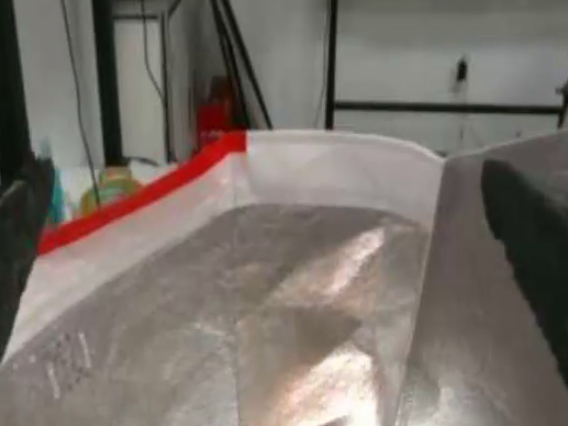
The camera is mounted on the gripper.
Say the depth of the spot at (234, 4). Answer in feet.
9.0 feet
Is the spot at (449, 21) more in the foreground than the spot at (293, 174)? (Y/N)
N
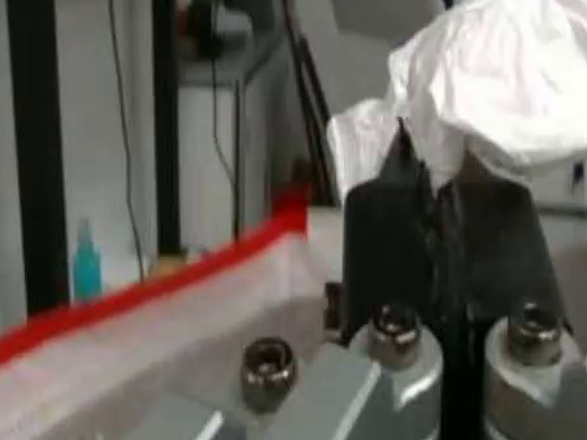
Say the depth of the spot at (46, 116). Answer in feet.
2.7 feet
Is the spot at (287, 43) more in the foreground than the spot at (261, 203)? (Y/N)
N
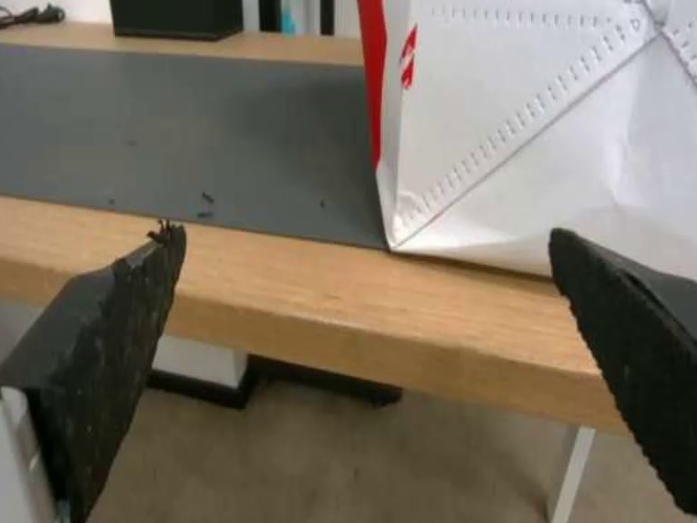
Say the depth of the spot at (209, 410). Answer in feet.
4.3 feet
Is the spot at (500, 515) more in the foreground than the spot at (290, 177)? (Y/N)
N
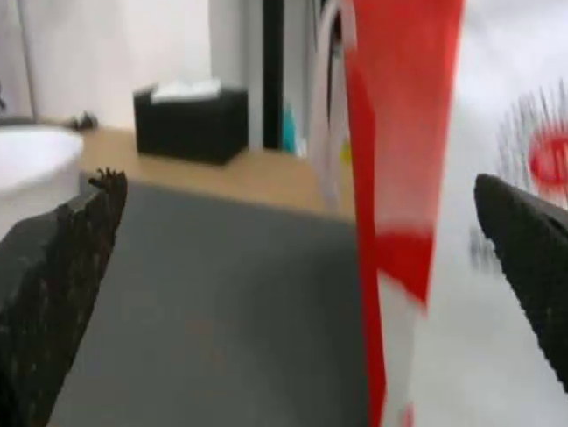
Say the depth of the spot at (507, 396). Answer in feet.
0.7 feet
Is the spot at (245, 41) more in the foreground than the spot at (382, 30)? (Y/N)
N
